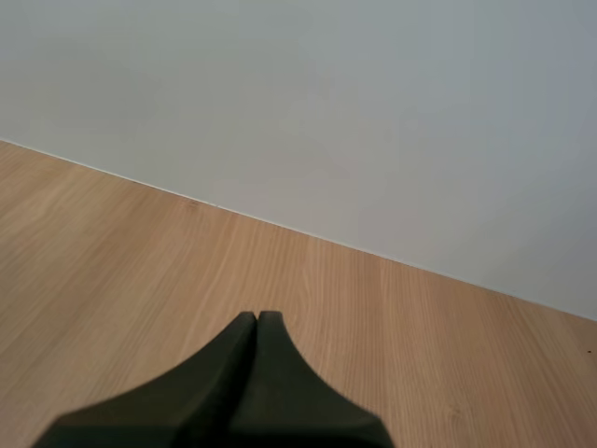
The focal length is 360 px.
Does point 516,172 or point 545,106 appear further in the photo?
point 516,172

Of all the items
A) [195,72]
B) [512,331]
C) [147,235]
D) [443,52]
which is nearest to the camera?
[443,52]

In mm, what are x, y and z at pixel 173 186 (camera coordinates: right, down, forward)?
(-139, -45, 393)

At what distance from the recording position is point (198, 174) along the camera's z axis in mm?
378

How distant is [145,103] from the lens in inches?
13.28

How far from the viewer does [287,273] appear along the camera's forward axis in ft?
1.16

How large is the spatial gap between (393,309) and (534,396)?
143 mm

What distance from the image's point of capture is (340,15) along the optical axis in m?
0.27

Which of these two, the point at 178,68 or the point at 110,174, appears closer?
the point at 178,68

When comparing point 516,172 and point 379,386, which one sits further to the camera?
point 516,172

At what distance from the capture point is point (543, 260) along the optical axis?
38.3 cm

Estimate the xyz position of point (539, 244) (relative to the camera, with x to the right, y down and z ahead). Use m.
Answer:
(0.247, 0.017, 0.371)

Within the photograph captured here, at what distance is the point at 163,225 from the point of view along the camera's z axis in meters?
0.36

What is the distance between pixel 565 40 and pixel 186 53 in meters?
0.29

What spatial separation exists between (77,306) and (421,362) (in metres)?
0.28

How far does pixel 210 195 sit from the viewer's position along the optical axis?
39.4 cm

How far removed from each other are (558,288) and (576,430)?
15.4cm

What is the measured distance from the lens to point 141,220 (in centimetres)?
35.3

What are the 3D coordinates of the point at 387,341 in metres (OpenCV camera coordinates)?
(0.078, 0.102, 0.324)

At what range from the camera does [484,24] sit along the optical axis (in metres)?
0.26

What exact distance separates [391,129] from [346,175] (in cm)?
6.2

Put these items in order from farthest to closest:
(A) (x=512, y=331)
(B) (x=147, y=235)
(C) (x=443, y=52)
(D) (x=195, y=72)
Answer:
1. (A) (x=512, y=331)
2. (B) (x=147, y=235)
3. (D) (x=195, y=72)
4. (C) (x=443, y=52)

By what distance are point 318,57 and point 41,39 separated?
24.4cm
